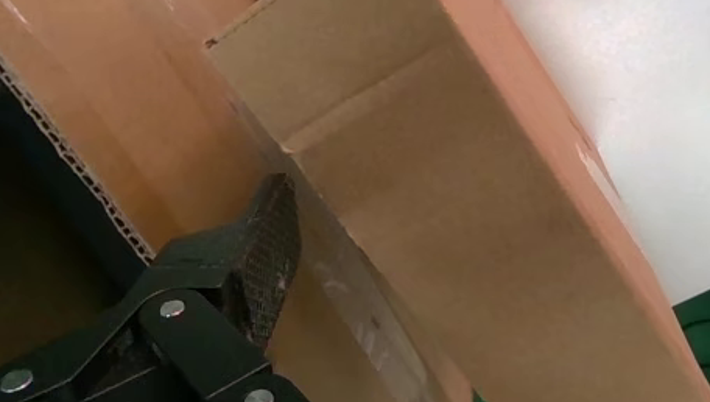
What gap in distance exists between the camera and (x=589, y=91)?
396mm

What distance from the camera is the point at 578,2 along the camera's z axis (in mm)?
371

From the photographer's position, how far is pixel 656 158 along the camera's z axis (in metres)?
0.412

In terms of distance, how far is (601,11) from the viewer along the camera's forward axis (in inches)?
14.64

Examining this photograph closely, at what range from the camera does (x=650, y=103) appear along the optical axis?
39.5 centimetres

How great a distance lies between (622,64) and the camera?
386 millimetres

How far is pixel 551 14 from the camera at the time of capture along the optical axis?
0.376 meters

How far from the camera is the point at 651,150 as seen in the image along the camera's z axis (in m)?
0.410

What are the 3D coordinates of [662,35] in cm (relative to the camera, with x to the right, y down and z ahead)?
(18.2, -9.8, 37.4)

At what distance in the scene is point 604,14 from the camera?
37.2 centimetres
